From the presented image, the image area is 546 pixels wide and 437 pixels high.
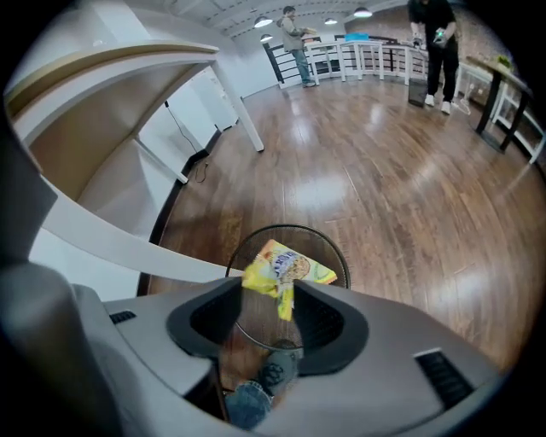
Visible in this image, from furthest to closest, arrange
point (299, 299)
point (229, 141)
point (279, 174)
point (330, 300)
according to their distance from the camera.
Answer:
point (229, 141) → point (279, 174) → point (299, 299) → point (330, 300)

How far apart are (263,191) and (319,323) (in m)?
0.677

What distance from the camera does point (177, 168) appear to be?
1.153 metres

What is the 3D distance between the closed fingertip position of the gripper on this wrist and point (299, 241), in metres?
0.411

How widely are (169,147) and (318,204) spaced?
1.532 m

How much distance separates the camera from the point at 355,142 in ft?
2.097

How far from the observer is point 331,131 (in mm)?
770

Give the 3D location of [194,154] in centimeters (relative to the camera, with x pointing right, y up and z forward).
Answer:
(-93.3, 75.2, 135.3)

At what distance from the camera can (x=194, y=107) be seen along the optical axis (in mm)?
1221

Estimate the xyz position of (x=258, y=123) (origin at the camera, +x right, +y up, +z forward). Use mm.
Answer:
(-130, 1096, 1317)

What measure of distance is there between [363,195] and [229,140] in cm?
147.5

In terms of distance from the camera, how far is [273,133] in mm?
1035

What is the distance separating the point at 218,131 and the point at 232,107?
1.502 ft

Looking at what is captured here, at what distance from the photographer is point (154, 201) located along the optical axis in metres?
0.919

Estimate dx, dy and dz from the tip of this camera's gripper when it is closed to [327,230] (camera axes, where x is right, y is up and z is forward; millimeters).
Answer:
(231, -2, 368)

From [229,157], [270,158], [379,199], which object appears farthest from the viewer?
[229,157]

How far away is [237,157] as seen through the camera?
3.405 feet

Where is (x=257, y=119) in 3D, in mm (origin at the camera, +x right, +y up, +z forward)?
(-166, 1265, 1433)

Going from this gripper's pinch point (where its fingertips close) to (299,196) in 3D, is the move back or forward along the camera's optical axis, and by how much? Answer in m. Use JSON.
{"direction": "forward", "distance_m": 0.495}

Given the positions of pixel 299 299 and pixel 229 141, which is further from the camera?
pixel 229 141

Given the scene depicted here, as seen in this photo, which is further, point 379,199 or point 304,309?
point 379,199

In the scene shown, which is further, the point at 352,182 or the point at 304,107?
the point at 304,107

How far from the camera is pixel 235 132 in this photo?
4.663 feet

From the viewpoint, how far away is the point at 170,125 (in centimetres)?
102.2

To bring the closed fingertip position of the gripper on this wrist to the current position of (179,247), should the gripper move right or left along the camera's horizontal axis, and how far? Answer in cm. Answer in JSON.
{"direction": "left", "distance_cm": 60.9}

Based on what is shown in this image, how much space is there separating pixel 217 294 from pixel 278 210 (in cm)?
54.6

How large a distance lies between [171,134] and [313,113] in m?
1.502
